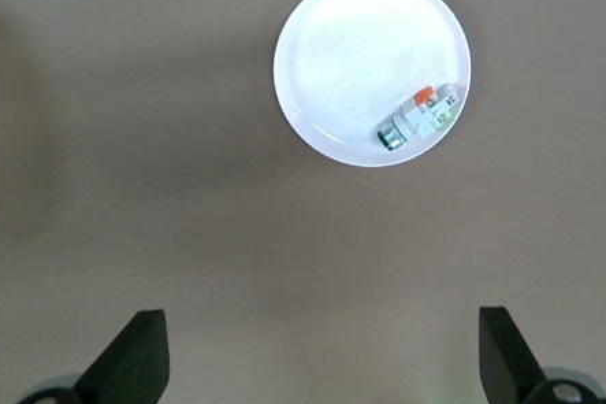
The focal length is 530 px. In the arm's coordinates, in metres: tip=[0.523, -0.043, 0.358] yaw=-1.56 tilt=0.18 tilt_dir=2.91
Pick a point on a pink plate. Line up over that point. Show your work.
Pink plate: pixel (328, 67)
Going straight down, the gripper lands at: (360, 77)
Error right in the picture ≈ -0.030 m
Error up in the picture ≈ 0.010 m
Picture right, in the arm's axes = (cos(yaw), sin(yaw)) = (cos(-1.56), sin(-1.56)) = (0.011, -1.000)
Picture up, in the arm's axes = (-sin(yaw), cos(yaw)) = (1.000, 0.011)
Move = error right * picture right + error up * picture up = -0.030 * (0.011, -1.000) + 0.010 * (1.000, 0.011) = (0.010, 0.030) m
Target = tip + move = (0.523, -0.043) + (0.010, 0.030) = (0.533, -0.013) m
Distance to move = sqrt(0.010^2 + 0.030^2) = 0.032 m
Lined up already (within 0.02 m)? 0.032 >= 0.02, so no
